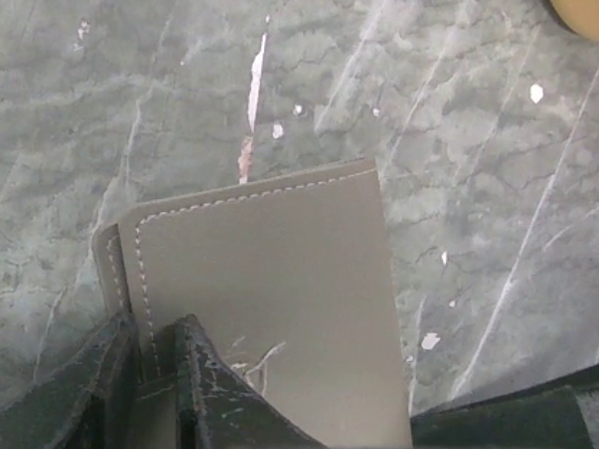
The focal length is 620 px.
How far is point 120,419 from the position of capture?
116mm

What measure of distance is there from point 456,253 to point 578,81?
84mm

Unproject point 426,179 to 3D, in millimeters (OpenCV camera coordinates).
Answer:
(39, -14, 211)

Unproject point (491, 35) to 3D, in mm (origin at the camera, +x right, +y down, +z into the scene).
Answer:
(61, -61, 221)

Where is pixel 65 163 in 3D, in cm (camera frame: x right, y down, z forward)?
(-5.4, -1.4, 13.7)

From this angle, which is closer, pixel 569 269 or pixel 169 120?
pixel 169 120

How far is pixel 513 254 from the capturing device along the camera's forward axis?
9.64 inches

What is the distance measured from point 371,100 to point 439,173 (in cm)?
3.8

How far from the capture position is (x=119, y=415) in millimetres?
112

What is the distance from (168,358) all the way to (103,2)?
8.4 cm

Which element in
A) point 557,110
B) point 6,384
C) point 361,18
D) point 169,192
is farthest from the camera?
point 557,110

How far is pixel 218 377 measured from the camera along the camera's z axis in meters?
0.101

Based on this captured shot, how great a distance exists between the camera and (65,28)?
0.134 meters

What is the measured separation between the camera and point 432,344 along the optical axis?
224 mm

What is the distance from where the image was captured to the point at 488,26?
220mm

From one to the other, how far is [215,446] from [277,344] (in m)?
0.089

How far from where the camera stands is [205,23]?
6.12 inches

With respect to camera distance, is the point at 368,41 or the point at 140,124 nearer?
the point at 140,124

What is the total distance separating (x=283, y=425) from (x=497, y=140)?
17.1cm

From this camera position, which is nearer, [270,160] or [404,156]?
[270,160]

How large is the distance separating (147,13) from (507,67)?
5.23 inches

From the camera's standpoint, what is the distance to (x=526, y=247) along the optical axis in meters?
0.249

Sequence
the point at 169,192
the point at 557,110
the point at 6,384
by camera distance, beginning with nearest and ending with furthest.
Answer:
the point at 6,384
the point at 169,192
the point at 557,110
